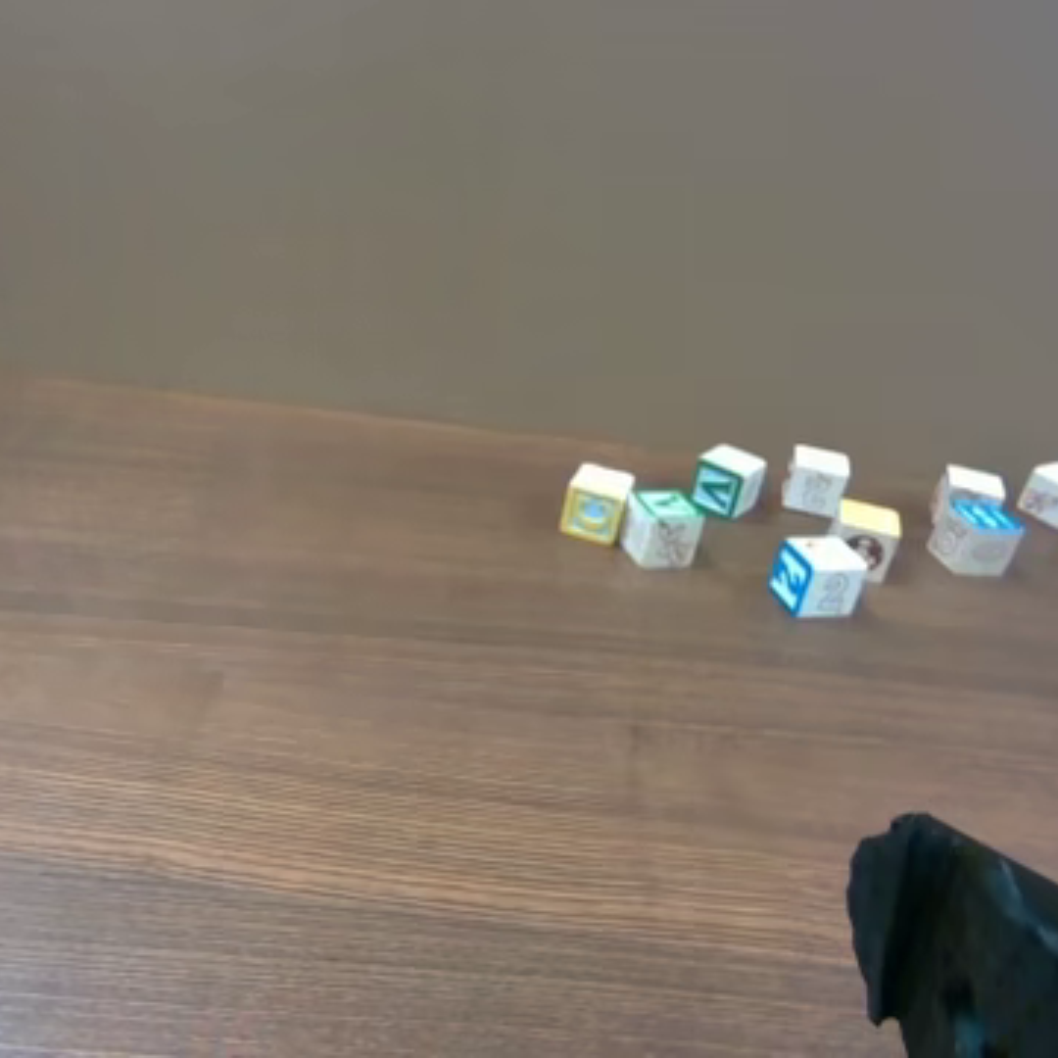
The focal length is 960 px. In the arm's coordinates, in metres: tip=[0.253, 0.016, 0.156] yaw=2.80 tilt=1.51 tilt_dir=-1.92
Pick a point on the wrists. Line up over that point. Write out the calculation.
Wrists: at (1003, 956)
Where the gripper would land: below the picture
Offset right in the picture ≈ 0.047 m
Offset up in the picture ≈ -0.017 m (measured parallel to the ground, though from here the point appears above the landing spot)
Picture right, in the arm's axes = (cos(yaw), sin(yaw)) = (cos(2.80), sin(2.80)) = (-0.942, 0.335)
Picture up, in the arm's axes = (-sin(yaw), cos(yaw)) = (-0.335, -0.942)
Move = offset right * picture right + offset up * picture up = 0.047 * (-0.942, 0.335) + (-0.017) * (-0.335, -0.942) = (-0.039, 0.032) m
New position = tip + move = (0.253, 0.016) + (-0.039, 0.032) = (0.214, 0.048) m
Length of the move = sqrt((-0.039)^2 + 0.032^2) = 0.050 m
Lined up to begin with (within 0.02 m)? 0.050 >= 0.02, so no
